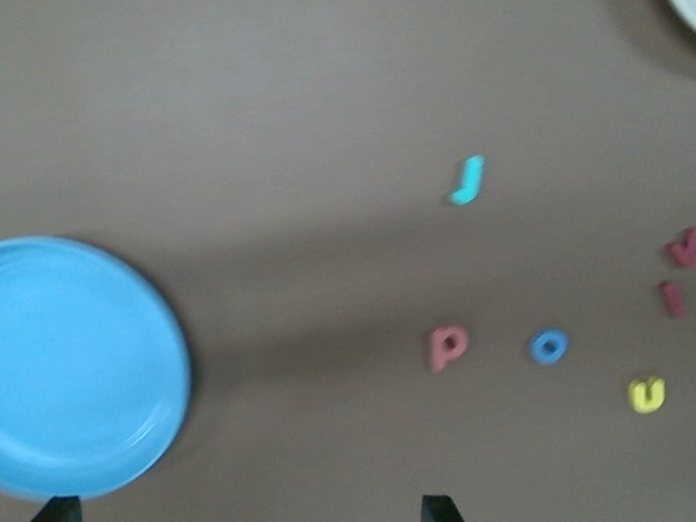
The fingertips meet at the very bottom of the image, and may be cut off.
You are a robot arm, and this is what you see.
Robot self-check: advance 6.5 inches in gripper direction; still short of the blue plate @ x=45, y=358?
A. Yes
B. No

A. Yes

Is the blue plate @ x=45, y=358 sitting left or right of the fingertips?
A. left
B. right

A. left

